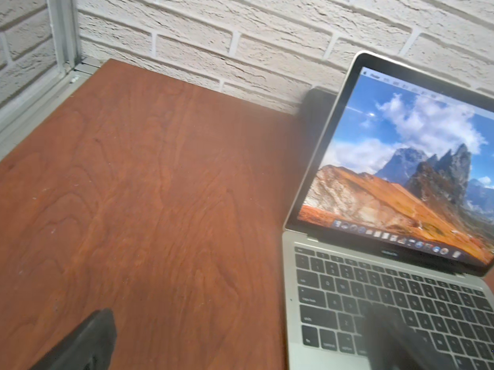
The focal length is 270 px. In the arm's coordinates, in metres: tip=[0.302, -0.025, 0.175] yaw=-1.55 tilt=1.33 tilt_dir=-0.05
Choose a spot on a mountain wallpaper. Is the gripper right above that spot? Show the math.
Mountain wallpaper: at (443, 167)
Where the gripper would land: below the image
Gap right in the image: about 0.251 m
Gap up in the image: about 0.191 m
Image right, in the arm's axes = (cos(yaw), sin(yaw)) = (cos(-1.55), sin(-1.55)) = (0.021, -1.000)
Image up, in the arm's axes = (-sin(yaw), cos(yaw)) = (1.000, 0.021)
Move = gap right * image right + gap up * image up = 0.251 * (0.021, -1.000) + 0.191 * (1.000, 0.021) = (0.196, -0.247) m
Target = tip + move = (0.302, -0.025) + (0.196, -0.247) = (0.498, -0.272) m
Length of the move = sqrt(0.196^2 + (-0.247)^2) = 0.315 m
Lined up (within 0.02 m)? 0.315 >= 0.02, so no
